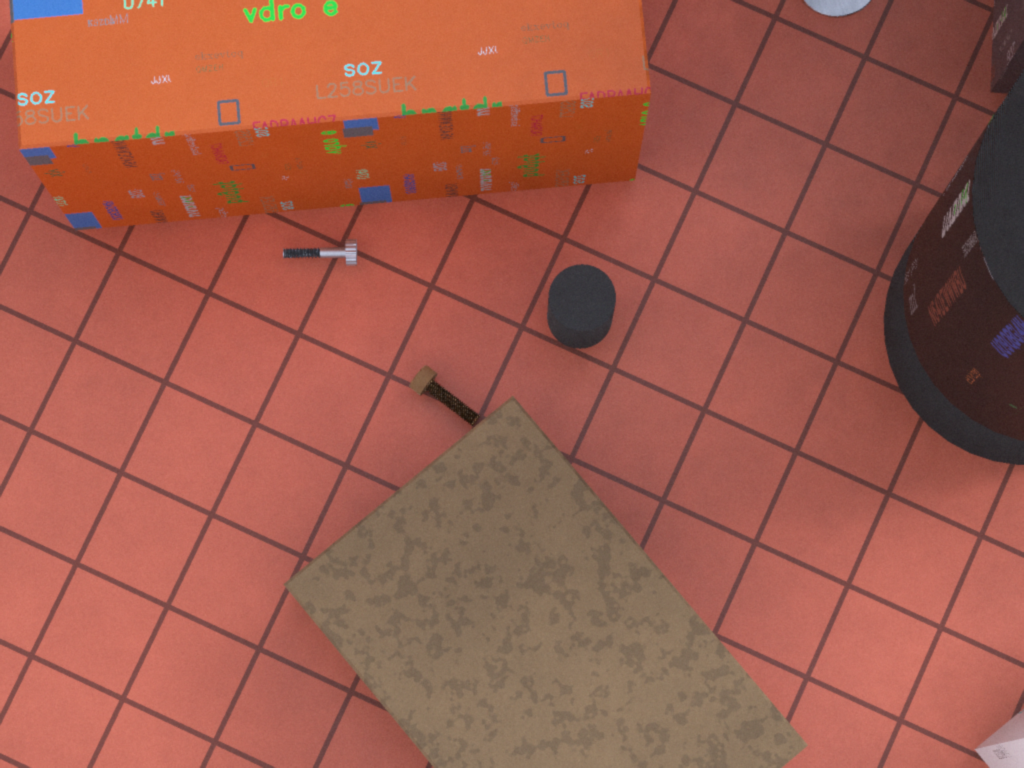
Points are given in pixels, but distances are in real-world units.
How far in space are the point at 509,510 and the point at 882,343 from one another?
0.388 ft

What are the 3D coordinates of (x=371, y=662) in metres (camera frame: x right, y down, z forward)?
(-0.036, 0.071, 0.717)

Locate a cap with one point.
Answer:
(581, 306)

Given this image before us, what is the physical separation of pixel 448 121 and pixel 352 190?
0.068 m

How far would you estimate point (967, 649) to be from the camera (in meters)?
0.753

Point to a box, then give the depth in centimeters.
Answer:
[531, 623], 71.9 centimeters

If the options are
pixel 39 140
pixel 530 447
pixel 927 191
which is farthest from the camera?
pixel 927 191

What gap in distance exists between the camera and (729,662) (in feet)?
2.353

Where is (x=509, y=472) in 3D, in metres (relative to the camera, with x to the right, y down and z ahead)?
(-0.001, 0.023, 0.725)

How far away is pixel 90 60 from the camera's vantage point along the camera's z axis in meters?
0.685

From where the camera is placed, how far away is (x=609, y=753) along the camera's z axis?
71.3 centimetres

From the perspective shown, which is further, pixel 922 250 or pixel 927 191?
pixel 927 191

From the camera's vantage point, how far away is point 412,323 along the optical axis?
76.7 centimetres

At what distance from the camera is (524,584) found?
0.720 meters

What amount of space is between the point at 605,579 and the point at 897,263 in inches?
4.97

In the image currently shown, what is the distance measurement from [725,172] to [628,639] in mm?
138

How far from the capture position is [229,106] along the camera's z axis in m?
0.683

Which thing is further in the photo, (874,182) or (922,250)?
(874,182)

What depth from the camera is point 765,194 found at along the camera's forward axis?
77.3 cm
